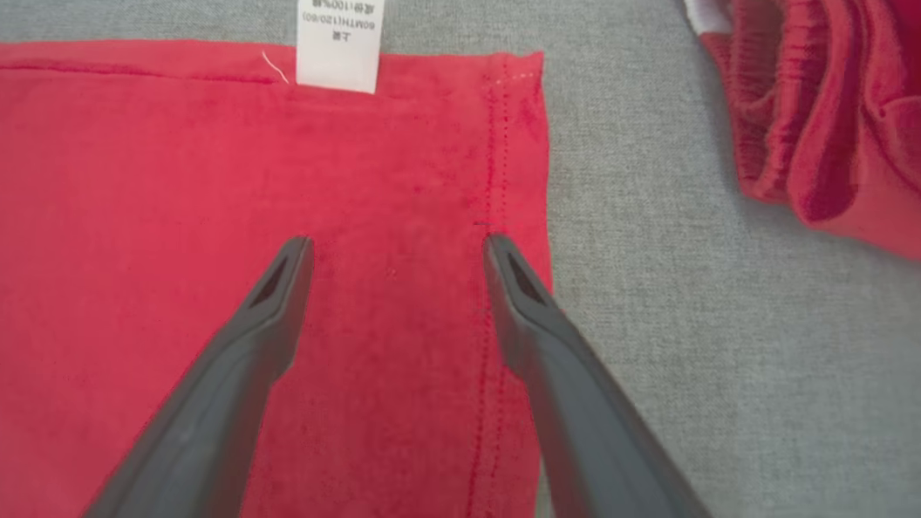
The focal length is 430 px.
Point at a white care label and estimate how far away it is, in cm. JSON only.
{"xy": [339, 17], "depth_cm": 12.8}
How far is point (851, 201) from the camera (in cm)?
10.6
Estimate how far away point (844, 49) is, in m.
0.104
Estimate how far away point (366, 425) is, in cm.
11.4
